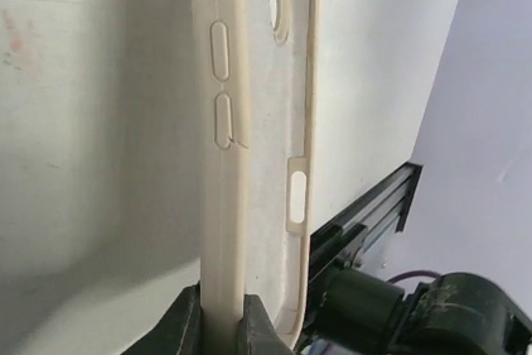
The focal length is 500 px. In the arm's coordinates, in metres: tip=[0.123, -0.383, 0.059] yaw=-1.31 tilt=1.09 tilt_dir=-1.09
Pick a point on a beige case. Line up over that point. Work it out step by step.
Beige case: pixel (245, 38)
Going straight down, the gripper lands at: (119, 259)
Offset right in the picture ~ 0.005 m
Offset up in the picture ~ 0.076 m
Picture right, in the arm's axes = (cos(yaw), sin(yaw)) = (cos(-1.31), sin(-1.31)) = (0.258, -0.966)
Picture up, in the arm's axes = (-sin(yaw), cos(yaw)) = (0.966, 0.258)
Move = offset right * picture right + offset up * picture up = 0.005 * (0.258, -0.966) + 0.076 * (0.966, 0.258) = (0.075, 0.015) m
Goal = tip + move = (0.123, -0.383) + (0.075, 0.015) = (0.198, -0.368) m
Length of the move = sqrt(0.075**2 + 0.015**2) = 0.076 m
Lined up to begin with (within 0.02 m)? 0.076 >= 0.02, so no
